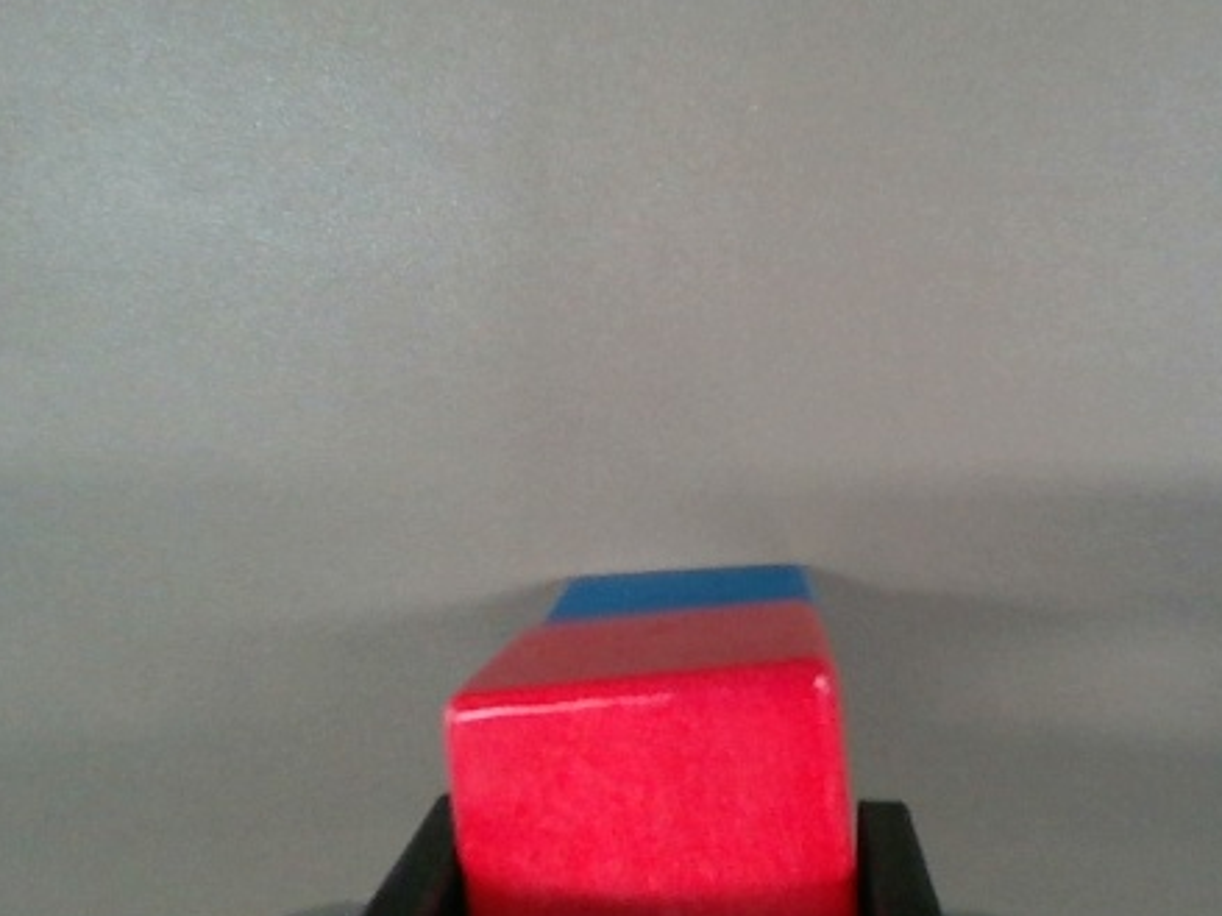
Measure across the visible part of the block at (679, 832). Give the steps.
Physical span ≈ 4.9 cm
Edges: (463, 854), (851, 815)
Span in the image = √((851 - 463)² + (854 - 815)²) = 390 px
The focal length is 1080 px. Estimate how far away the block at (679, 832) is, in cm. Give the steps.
Distance = focal length · physical span / span in the image = 1080 · 4.9 / 390 = 13.6 cm
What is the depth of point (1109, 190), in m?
0.217
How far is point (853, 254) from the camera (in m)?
0.218
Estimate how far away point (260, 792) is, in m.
0.230
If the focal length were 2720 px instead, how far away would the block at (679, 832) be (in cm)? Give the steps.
Distance = focal length · physical span / span in the image = 2720 · 4.9 / 390 = 34.2 cm
